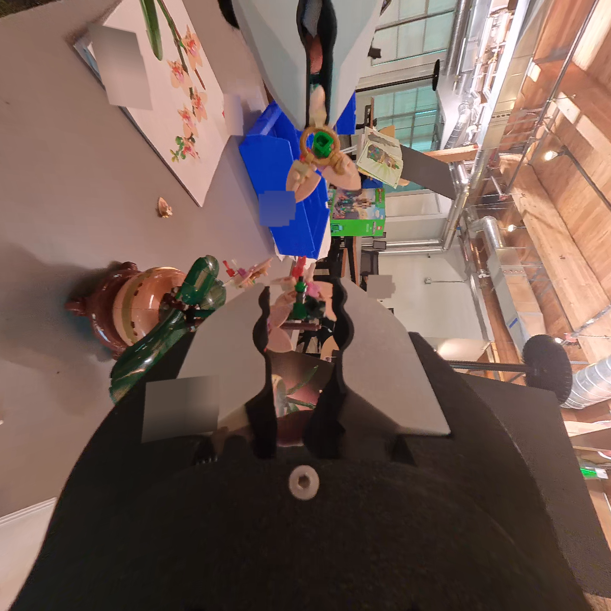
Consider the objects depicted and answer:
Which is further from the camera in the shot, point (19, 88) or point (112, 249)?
point (112, 249)

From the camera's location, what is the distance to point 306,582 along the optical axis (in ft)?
0.126

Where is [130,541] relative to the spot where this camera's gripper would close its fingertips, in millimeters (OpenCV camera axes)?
(-27, 49, -101)

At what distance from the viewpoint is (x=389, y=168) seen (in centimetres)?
104.2

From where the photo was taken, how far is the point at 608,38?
9.386ft

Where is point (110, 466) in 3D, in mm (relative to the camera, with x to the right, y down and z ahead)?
(-42, 35, 55)

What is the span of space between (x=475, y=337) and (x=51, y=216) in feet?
18.723

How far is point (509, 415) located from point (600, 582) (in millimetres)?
219

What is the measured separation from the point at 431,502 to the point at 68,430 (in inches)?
11.36

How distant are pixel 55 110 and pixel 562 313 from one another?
4963 mm

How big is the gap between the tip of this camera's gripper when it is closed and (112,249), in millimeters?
219

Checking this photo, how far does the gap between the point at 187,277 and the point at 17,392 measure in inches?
5.60

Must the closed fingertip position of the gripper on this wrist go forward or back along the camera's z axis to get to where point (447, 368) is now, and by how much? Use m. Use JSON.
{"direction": "back", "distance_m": 0.065}

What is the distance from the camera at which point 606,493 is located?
112.06 inches

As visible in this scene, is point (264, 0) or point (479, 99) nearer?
point (264, 0)

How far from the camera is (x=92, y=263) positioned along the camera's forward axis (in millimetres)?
231

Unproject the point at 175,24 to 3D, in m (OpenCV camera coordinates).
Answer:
(-0.158, -0.342, 0.312)

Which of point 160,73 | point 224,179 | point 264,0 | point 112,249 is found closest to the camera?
point 264,0

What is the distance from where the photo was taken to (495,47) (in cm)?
399.5

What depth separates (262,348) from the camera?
9.9 cm

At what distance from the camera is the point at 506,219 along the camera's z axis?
177.86 inches

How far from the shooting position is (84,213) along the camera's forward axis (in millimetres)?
225

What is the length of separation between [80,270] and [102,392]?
114mm

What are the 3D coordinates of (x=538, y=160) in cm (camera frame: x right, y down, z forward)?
(371.1, -230.3, 408.1)

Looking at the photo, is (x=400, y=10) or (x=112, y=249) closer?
(x=112, y=249)

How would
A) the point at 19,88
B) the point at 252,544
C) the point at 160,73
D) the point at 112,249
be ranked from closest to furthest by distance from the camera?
the point at 252,544 → the point at 19,88 → the point at 112,249 → the point at 160,73

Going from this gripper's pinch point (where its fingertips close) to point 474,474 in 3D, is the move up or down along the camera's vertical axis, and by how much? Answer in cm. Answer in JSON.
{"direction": "down", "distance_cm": 4.6}
